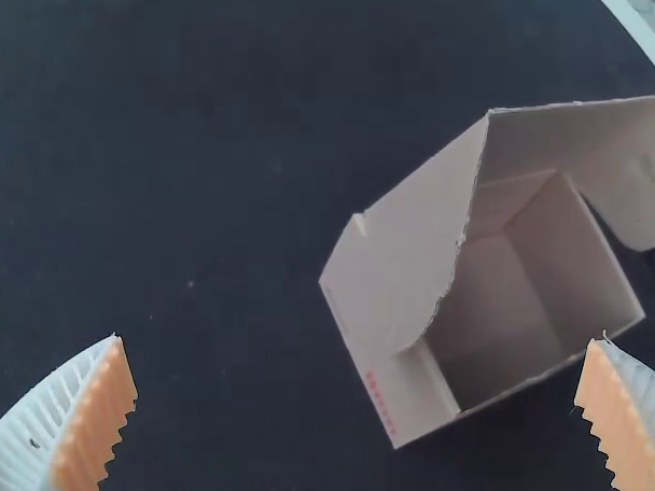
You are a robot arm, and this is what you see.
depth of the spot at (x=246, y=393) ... 36.0 cm
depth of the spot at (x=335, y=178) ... 46.1 cm
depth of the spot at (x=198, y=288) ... 38.7 cm
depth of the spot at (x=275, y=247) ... 41.7 cm
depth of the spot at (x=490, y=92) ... 57.1 cm
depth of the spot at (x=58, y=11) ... 48.4 cm
